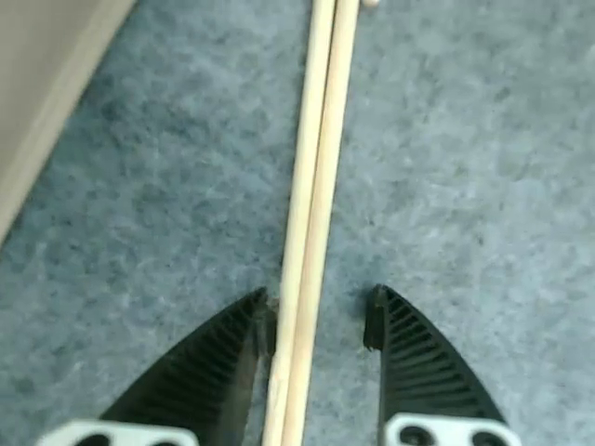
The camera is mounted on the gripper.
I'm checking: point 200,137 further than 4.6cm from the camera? yes
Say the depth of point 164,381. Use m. 0.09m
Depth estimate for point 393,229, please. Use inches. 5in
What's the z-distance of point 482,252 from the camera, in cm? 12cm
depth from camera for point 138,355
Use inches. 5in
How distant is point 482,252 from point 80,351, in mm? 115mm
